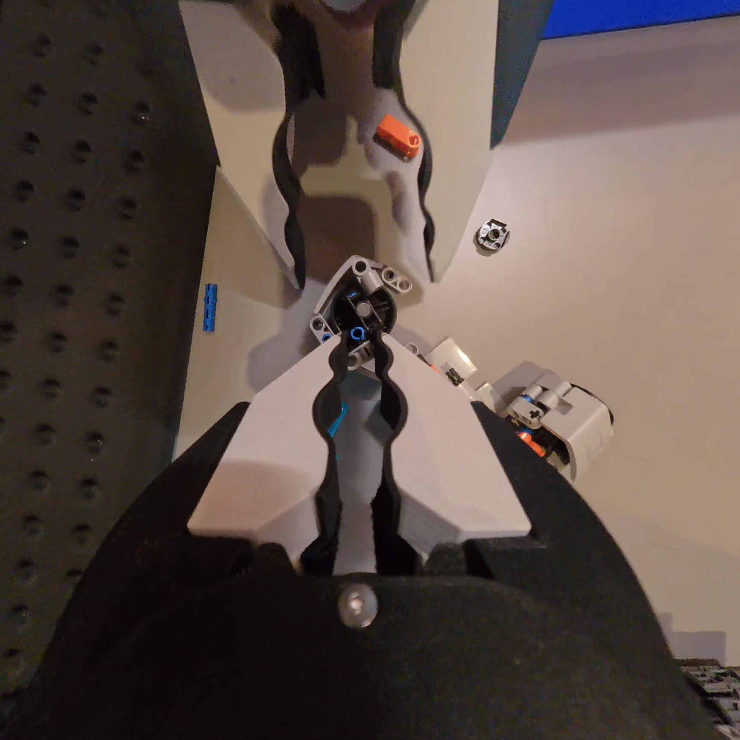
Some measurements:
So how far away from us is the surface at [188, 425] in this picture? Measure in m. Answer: 0.179 metres
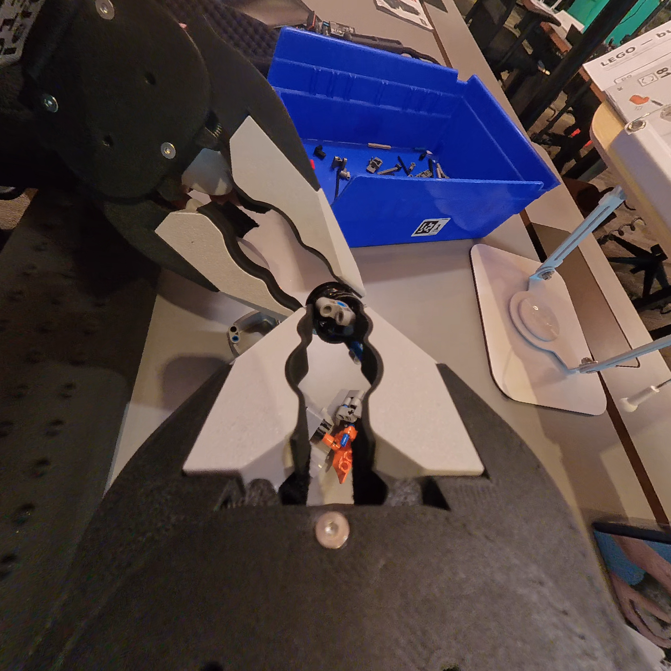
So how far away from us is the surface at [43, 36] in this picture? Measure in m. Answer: 0.099 metres
